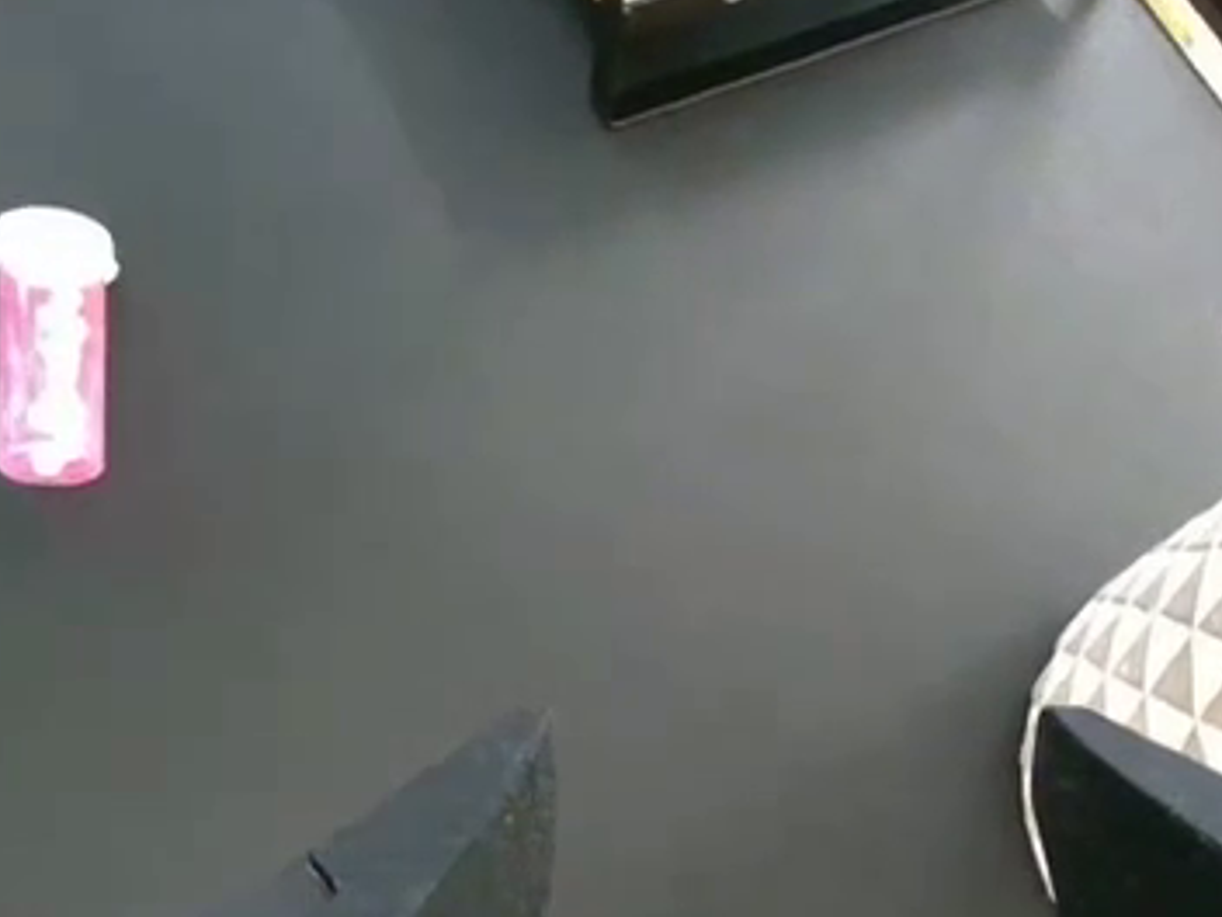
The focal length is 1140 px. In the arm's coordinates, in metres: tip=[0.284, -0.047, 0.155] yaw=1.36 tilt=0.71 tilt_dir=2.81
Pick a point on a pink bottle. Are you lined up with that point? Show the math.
Pink bottle: at (50, 352)
Where the gripper would land if lowered vertically: (687, 899)
Gap right in the image ≈ -0.155 m
Gap up in the image ≈ 0.122 m
Image right, in the arm's axes = (cos(yaw), sin(yaw)) = (cos(1.36), sin(1.36)) = (0.209, 0.978)
Image up, in the arm's axes = (-sin(yaw), cos(yaw)) = (-0.978, 0.209)
Move = gap right × image right + gap up × image up = -0.155 × (0.209, 0.978) + 0.122 × (-0.978, 0.209) = (-0.152, -0.126) m
Goal = tip + move = (0.284, -0.047) + (-0.152, -0.126) = (0.132, -0.173) m
Distance to move = √((-0.152)² + (-0.126)²) = 0.197 m
Lined up (within 0.02 m)? 0.197 ≥ 0.02, so no
